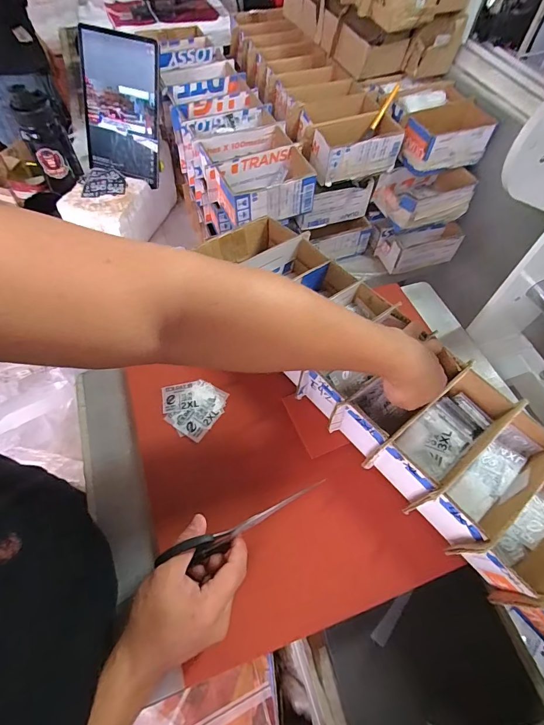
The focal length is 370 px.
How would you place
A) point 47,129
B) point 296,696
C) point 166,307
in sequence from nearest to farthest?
point 166,307, point 47,129, point 296,696

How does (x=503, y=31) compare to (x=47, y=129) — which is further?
(x=503, y=31)

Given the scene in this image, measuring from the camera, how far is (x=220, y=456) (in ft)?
1.527

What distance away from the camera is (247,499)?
443 mm

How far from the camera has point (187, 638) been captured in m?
0.316

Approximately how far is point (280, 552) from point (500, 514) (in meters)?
0.233

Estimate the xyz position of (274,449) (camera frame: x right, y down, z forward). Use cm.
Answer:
(0.3, 11.1, 46.6)

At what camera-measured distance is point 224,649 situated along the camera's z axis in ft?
1.187

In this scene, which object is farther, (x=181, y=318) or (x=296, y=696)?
(x=296, y=696)

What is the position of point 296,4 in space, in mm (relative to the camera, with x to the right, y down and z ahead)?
(59, -848, 869)

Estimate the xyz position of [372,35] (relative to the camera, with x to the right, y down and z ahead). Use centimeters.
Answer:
(21.1, -68.8, 77.3)

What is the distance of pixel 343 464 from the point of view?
1.503 ft

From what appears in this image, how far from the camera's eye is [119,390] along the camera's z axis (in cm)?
52.5

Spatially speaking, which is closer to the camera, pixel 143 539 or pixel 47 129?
pixel 143 539

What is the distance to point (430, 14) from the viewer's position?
27.21 inches

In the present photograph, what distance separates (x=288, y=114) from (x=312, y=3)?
35.7cm

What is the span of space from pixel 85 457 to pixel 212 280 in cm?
36.5

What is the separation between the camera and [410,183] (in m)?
0.797

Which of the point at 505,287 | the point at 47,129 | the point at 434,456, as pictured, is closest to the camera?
the point at 434,456

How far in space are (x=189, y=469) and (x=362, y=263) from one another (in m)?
0.596

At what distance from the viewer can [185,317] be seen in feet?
0.787

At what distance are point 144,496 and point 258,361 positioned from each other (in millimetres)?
272

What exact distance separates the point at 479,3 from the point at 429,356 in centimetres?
80.5
